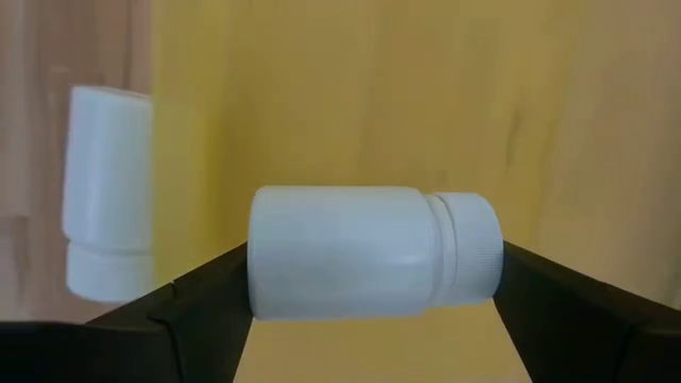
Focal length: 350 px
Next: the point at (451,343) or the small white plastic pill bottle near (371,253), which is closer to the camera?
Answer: Pretty sure it's the small white plastic pill bottle near (371,253).
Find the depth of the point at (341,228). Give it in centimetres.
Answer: The point at (341,228) sits about 9.0 cm away.
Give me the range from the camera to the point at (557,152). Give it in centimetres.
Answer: 18.1 cm, roughly.
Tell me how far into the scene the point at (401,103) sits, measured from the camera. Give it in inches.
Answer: The camera is 6.2 in from the point at (401,103).
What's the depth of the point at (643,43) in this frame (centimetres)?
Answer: Around 17.6 cm.
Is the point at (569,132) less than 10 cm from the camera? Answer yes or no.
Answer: no
